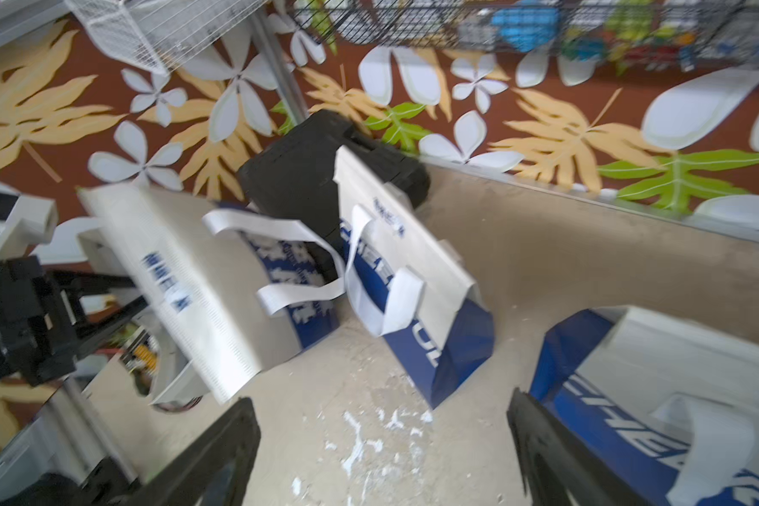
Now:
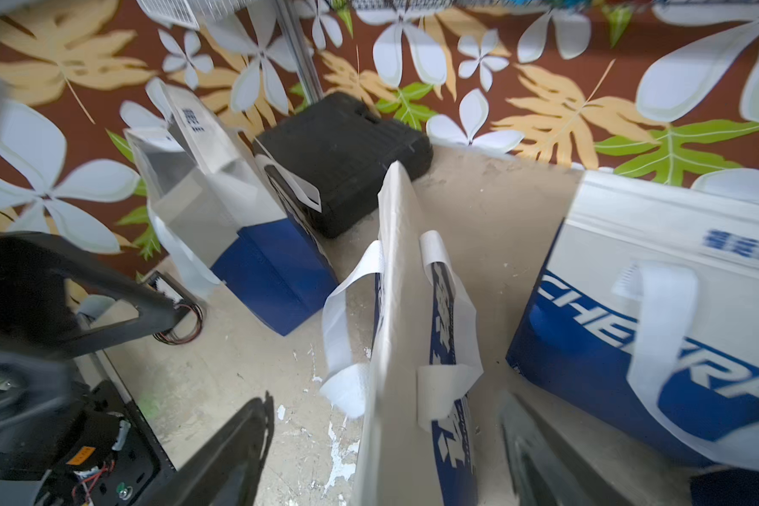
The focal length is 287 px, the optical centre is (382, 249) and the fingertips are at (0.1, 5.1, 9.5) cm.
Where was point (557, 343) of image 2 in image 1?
[584, 436]
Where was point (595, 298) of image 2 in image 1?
[630, 412]
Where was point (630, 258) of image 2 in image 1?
[675, 392]
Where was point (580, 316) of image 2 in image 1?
[612, 421]
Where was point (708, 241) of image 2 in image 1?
out of view
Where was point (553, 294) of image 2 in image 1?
[581, 393]
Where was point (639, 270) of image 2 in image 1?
[684, 405]
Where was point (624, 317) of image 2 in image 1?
[663, 436]
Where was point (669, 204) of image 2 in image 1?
[721, 355]
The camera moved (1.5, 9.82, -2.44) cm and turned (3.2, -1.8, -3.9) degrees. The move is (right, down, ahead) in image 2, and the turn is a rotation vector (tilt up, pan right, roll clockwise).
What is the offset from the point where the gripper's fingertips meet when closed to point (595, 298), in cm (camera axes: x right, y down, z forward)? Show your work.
Match in image 1: (630, 412)
Lens distortion: small
Without the rotation = (630, 412) rotated by (-3.2, 1.8, 3.9) degrees = (643, 457)
Parallax in y = 457 - 298 = 159 px
Pixels from centre = 457 - 249 = 208 px
Depth = (focal length · move down - pixels from centre · move ahead) / parallax = (287 · 9.82 - 208 · (-2.44)) / 159 = (2818.34 - (-507.52)) / 159 = 3325.86 / 159 = 20.9 cm
Right of the camera ≈ 15.5 cm
Down from the camera ≈ 3.3 cm
Offset = (right, down, depth) - fingertips = (15.5, 3.3, 20.9) - (0.1, 5.1, 9.5) = (15.4, -1.8, 11.4) cm
Between the fingers? no
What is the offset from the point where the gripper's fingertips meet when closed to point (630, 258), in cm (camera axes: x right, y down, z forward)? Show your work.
Match in image 1: (675, 392)
Lens distortion: small
Without the rotation = (675, 392) rotated by (-3.2, 1.8, 3.9) degrees = (692, 439)
Parallax in y = 439 - 258 = 181 px
Pixels from centre = 439 - 249 = 190 px
Depth = (focal length · move down - pixels from centre · move ahead) / parallax = (287 · 9.82 - 190 · (-2.44)) / 181 = (2818.34 - (-463.6)) / 181 = 3281.94 / 181 = 18.1 cm
Right of the camera = (x - centre x) · depth / focal length = (630 - 382) · 18.1 / 287 = 15.6 cm
Down from the camera = (y - centre y) · depth / focal length = (258 - 249) · 18.1 / 287 = 0.6 cm
Offset = (right, down, depth) - fingertips = (15.6, 0.6, 18.1) - (0.1, 5.1, 9.5) = (15.5, -4.5, 8.6) cm
Between the fingers? no
